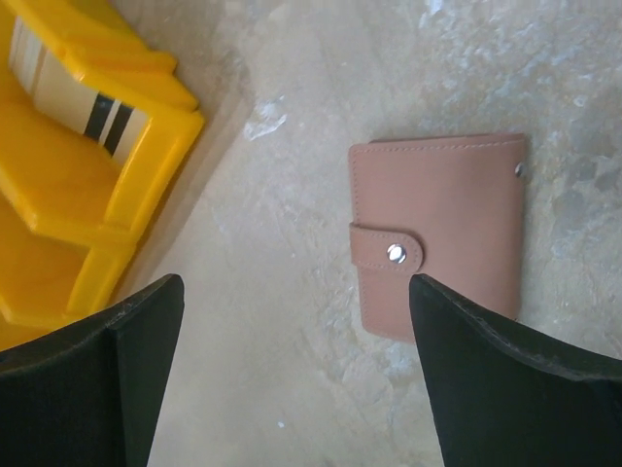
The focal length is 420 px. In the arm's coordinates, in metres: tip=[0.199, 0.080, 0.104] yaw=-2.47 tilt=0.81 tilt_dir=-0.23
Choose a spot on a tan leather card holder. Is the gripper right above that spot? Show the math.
Tan leather card holder: at (436, 226)
Where the gripper would land: (378, 235)
Gap right in the image: about 0.027 m
Gap up in the image: about 0.008 m
Image right, in the arm's axes = (cos(yaw), sin(yaw)) = (cos(-2.47), sin(-2.47)) = (-0.783, -0.622)
Image up, in the arm's axes = (-sin(yaw), cos(yaw)) = (0.622, -0.783)
Move = gap right * image right + gap up * image up = 0.027 * (-0.783, -0.622) + 0.008 * (0.622, -0.783) = (-0.016, -0.023) m
Target = tip + move = (0.199, 0.080) + (-0.016, -0.023) = (0.183, 0.057) m
Length of the move = sqrt((-0.016)^2 + (-0.023)^2) = 0.028 m
Lined up (within 0.02 m)? 0.028 >= 0.02, so no
